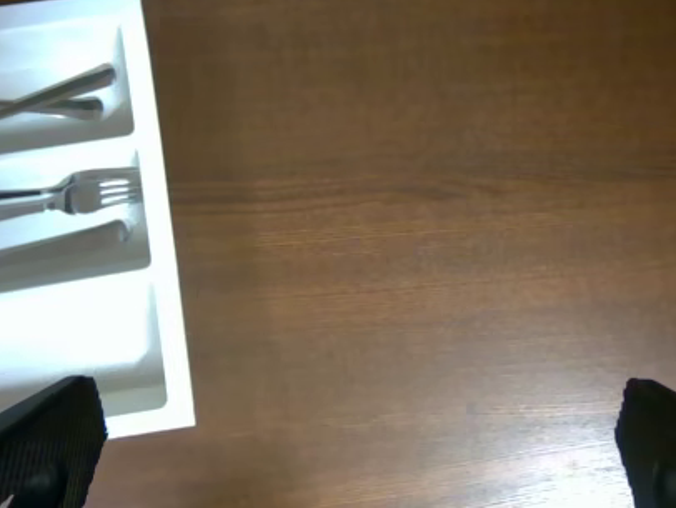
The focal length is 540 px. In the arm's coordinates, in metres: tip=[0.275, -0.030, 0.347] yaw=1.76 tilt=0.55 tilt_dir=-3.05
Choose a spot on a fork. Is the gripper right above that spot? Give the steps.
Fork: at (90, 194)
Where the gripper would land: (330, 300)
Gap right in the picture ≈ -0.198 m
Gap up in the picture ≈ 0.085 m
Picture right, in the arm's axes = (cos(yaw), sin(yaw)) = (cos(1.76), sin(1.76)) = (-0.188, 0.982)
Picture up, in the arm's axes = (-sin(yaw), cos(yaw)) = (-0.982, -0.188)
Move = gap right × picture right + gap up × picture up = -0.198 × (-0.188, 0.982) + 0.085 × (-0.982, -0.188) = (-0.046, -0.210) m
New position = tip + move = (0.275, -0.030) + (-0.046, -0.210) = (0.229, -0.240) m
Length of the move = √((-0.046)² + (-0.210)²) = 0.215 m
Lined up (within 0.02 m)? 0.215 ≥ 0.02, so no
